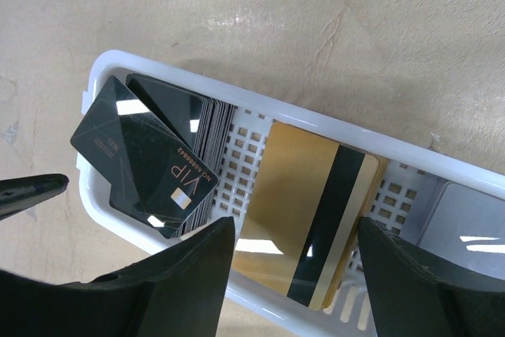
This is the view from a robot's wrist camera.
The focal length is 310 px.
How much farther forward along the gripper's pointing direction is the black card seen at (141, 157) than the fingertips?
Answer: About 4.3 centimeters
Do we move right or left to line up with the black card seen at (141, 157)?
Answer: Left
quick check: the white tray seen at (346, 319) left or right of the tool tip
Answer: Right
